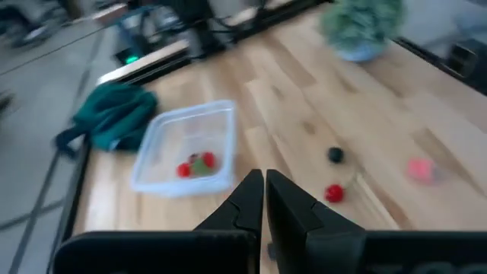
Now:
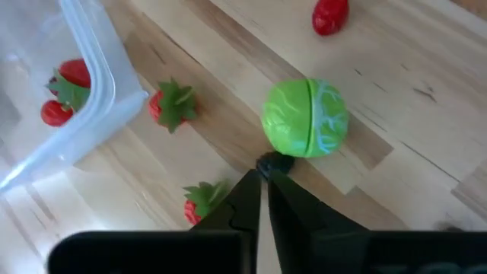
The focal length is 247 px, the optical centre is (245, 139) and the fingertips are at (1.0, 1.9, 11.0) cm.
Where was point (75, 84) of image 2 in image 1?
[205, 164]
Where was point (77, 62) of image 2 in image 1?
[211, 155]
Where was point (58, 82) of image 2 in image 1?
[197, 159]
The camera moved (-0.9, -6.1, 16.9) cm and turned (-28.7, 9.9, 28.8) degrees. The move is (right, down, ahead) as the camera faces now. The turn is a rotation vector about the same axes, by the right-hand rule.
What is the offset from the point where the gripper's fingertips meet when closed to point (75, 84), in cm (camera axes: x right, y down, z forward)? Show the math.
Same point in image 1: (205, 164)
Lens distortion: small
With the camera's turn undone = (205, 164) rotated by (28.7, -9.9, -28.8) degrees = (143, 69)
Disparity in x = 143 − 75 = 68 px
Pixels from centre = 143 − 245 = -102 px
Depth = (focal length × move right − pixels from centre × move ahead) ÷ disparity = (247 × (-0.9) − (-102) × 16.9) ÷ 68 = (-222.3 − (-1723.8)) ÷ 68 = 1501.5 ÷ 68 = 22.1 cm
Right of the camera ≈ -15.4 cm
Down from the camera ≈ -5.0 cm
From the fingertips = (right, down, depth) − fingertips = (-15.4, -5.0, 22.1) − (1.0, 1.9, 11.0) = (-16.4, -6.9, 11.1) cm
If I closed now, would that point be between the fingertips? no
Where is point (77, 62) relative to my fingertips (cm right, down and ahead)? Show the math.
Same point in image 1: (211, 155)
Lens distortion: small
With the camera's turn undone = (211, 155) rotated by (28.7, -9.9, -28.8) degrees = (143, 57)
Disparity in x = 143 − 77 = 66 px
Pixels from centre = 143 − 245 = -102 px
Depth = (focal length × move right − pixels from centre × move ahead) ÷ disparity = (247 × (-0.9) − (-102) × 16.9) ÷ 66 = (-222.3 − (-1723.8)) ÷ 66 = 1501.5 ÷ 66 = 22.8 cm
Right of the camera ≈ -15.7 cm
Down from the camera ≈ -7.1 cm
From the fingertips = (right, down, depth) − fingertips = (-15.7, -7.1, 22.8) − (1.0, 1.9, 11.0) = (-16.7, -9.0, 11.8) cm
If I closed now, would that point be between the fingertips? no
